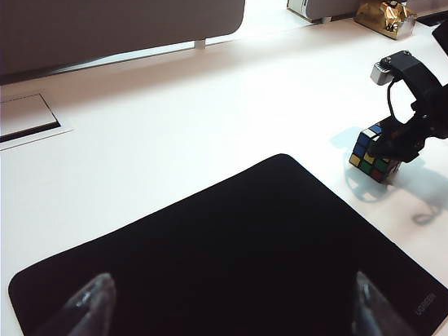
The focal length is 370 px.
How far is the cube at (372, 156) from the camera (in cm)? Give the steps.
Real size ≈ 7.5 cm
Edge pixels: (360, 133), (384, 180)
Size in pixels = sqrt((384 - 360)^2 + (180 - 133)^2) = 53 px
Distance = focal length * real size / size in pixels = 370 * 7.5 / 53 = 52.4 cm
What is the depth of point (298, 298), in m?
0.380
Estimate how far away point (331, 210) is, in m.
0.482
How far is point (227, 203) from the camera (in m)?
0.462
